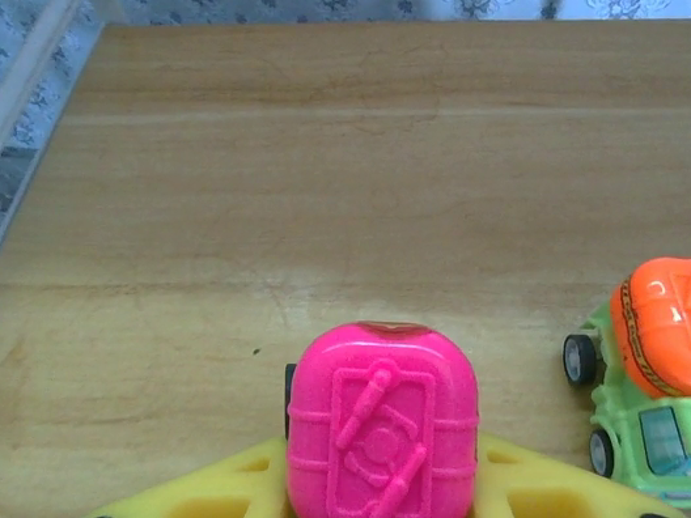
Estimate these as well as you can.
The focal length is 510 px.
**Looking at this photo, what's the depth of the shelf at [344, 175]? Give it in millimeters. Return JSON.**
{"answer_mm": 170}

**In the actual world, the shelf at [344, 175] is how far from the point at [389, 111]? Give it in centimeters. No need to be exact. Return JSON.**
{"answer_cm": 3}

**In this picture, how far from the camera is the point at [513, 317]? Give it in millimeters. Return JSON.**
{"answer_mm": 139}

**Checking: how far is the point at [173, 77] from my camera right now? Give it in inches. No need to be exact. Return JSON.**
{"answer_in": 8}

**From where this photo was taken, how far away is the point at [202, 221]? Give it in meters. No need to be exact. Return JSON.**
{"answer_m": 0.17}

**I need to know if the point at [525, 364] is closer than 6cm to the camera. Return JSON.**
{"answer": false}

